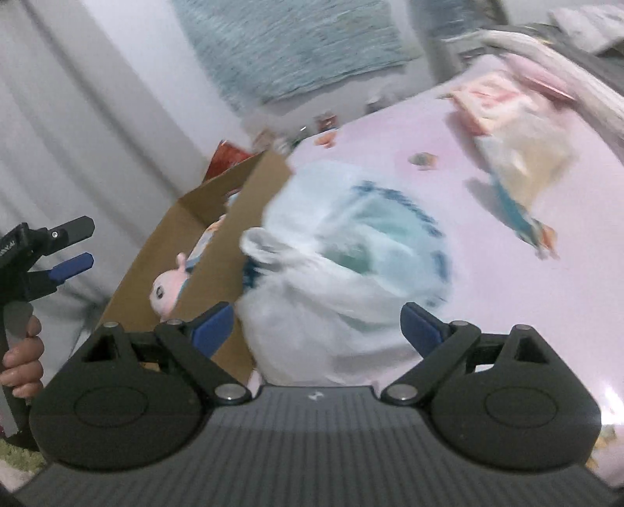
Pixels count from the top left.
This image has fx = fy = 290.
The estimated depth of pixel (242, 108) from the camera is one hundred eighty-five centimetres.
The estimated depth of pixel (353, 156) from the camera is fifty-five centimetres.
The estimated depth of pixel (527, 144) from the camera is twenty-three centimetres.
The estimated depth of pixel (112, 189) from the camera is one hundred twenty-five centimetres.
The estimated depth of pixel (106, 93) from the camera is one hundred twenty-three centimetres.
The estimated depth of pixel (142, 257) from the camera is forty-eight centimetres.
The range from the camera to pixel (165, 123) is one hundred thirty-eight centimetres.
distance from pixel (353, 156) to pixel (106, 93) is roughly one hundred sixty-five centimetres
